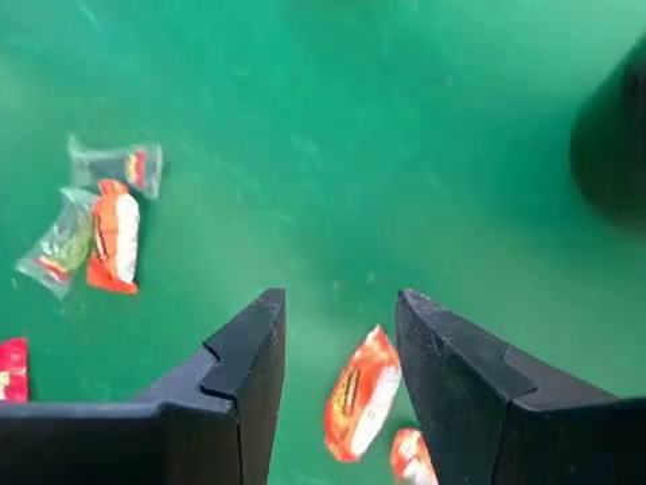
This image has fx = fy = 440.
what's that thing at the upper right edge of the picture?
it's a dark, rounded object that's partly cut off, so it's hard to say exactly what it is.
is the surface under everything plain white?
no, the surface is green.
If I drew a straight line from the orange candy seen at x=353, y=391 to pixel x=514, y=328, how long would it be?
It comes to 10.9 centimetres.
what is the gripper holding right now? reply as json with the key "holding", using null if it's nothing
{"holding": null}
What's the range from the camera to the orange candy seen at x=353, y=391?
Maybe 27.3 centimetres.
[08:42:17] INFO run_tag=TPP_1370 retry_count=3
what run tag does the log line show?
the run tag is TPP_1370.
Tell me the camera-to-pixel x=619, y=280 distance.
I'd estimate 27.2 centimetres.
